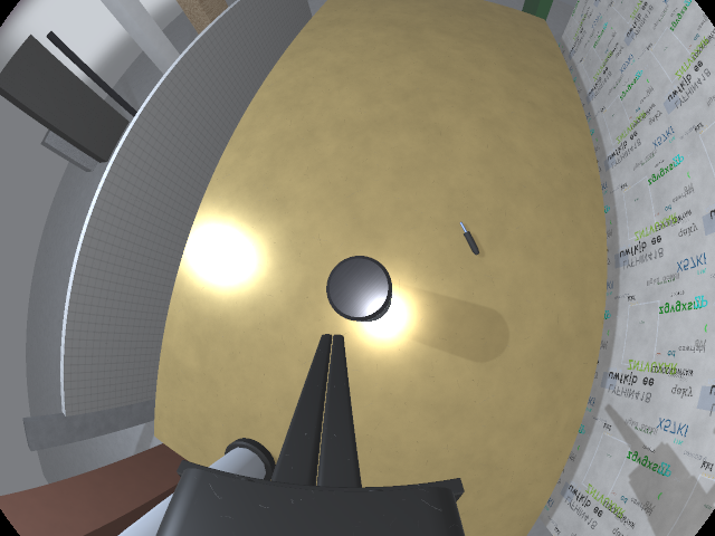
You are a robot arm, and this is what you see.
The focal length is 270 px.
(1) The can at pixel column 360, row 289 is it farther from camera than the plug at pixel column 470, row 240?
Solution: no
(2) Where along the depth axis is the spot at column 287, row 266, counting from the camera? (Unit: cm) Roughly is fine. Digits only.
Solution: 40
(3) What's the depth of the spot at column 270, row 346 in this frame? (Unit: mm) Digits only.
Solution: 382
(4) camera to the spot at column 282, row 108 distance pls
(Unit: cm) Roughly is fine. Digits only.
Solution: 48
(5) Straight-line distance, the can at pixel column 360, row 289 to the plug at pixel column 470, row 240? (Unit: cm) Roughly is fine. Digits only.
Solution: 20
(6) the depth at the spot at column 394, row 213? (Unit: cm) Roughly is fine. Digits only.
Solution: 40
